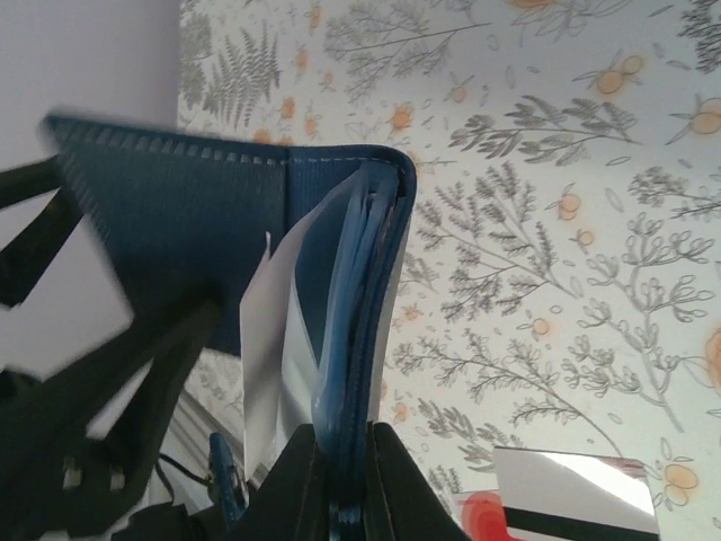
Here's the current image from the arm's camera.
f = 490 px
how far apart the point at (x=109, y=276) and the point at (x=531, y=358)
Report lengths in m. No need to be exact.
Just about 0.58 m.
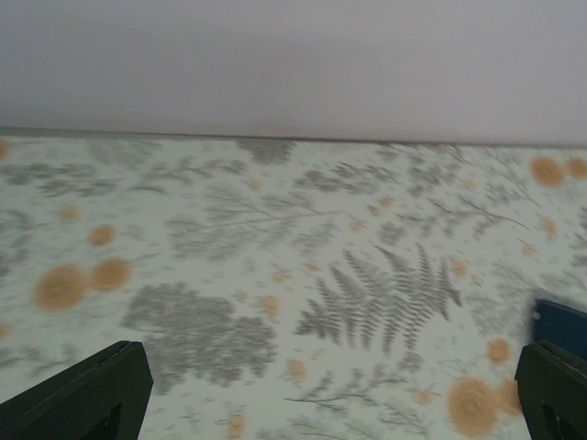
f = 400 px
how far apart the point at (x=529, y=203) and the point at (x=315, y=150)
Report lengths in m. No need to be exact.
Just about 0.23 m.
